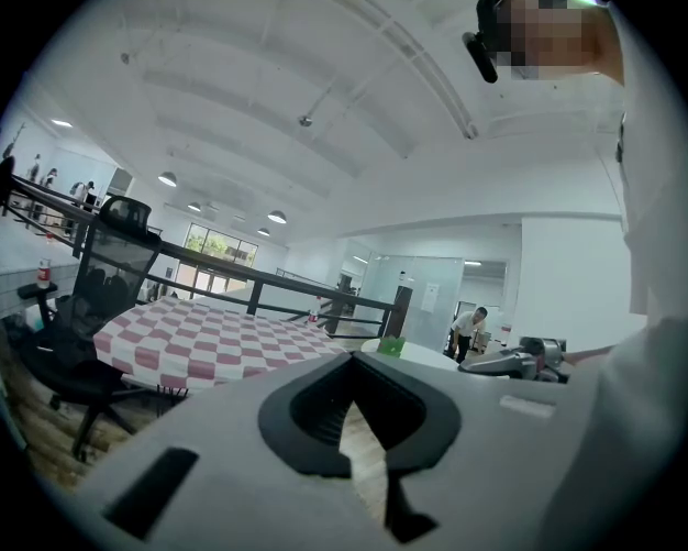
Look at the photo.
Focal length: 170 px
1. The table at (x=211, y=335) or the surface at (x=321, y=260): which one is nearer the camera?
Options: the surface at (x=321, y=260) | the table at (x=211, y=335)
the table at (x=211, y=335)
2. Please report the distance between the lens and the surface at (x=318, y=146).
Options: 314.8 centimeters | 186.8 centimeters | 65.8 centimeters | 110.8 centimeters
314.8 centimeters
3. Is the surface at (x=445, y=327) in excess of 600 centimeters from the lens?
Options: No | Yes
No
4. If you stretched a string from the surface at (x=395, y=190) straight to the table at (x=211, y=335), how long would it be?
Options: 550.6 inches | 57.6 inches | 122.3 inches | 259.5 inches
122.3 inches
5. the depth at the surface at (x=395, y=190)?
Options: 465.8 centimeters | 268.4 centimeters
268.4 centimeters
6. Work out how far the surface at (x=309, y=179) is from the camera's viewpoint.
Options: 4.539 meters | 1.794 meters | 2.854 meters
4.539 meters
